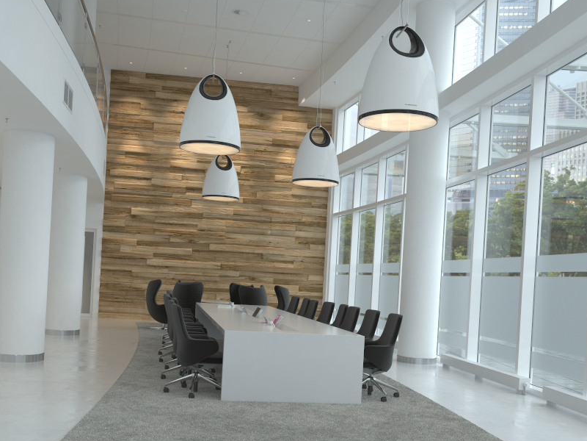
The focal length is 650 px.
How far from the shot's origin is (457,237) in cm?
1143

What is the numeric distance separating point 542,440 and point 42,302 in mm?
6461

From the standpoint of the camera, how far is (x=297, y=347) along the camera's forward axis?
22.1ft

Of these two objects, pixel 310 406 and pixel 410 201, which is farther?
pixel 410 201

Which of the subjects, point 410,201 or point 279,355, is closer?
point 279,355

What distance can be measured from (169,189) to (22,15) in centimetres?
1143

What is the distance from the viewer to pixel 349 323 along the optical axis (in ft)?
29.7

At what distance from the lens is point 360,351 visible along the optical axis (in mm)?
6878

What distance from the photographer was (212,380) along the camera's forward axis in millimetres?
7127

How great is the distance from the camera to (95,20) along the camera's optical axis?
13.1m

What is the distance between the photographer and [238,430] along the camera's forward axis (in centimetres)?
531

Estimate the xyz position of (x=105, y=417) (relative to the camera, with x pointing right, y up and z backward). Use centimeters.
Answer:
(-164, -171, -549)

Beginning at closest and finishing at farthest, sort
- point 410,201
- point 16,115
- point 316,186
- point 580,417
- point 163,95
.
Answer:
point 580,417
point 16,115
point 410,201
point 316,186
point 163,95

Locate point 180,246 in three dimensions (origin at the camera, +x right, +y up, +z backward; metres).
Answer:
(-3.09, -0.72, -17.77)

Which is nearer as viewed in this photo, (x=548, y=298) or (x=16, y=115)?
(x=16, y=115)

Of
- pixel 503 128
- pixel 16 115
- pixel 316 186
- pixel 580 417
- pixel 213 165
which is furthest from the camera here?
pixel 213 165

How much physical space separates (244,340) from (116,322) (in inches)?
405

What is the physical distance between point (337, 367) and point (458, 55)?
7.36 meters

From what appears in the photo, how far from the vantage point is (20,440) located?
4.62m

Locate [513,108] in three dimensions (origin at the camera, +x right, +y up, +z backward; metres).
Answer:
(3.23, 1.63, -9.93)

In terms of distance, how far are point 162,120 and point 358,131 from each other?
5350 mm

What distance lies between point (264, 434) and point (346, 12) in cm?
1030

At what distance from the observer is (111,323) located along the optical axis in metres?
15.7
